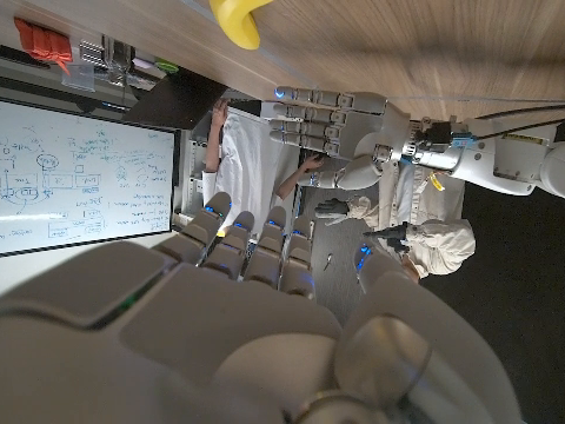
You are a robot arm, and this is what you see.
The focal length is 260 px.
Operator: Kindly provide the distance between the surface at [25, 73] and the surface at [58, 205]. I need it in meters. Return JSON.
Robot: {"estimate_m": 0.656}
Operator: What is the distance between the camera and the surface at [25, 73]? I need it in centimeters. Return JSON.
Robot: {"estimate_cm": 154.4}
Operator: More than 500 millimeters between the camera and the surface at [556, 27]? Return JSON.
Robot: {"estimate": false}
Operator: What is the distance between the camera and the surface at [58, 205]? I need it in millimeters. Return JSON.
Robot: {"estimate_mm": 1691}
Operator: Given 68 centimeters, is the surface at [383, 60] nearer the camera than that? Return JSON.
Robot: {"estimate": true}
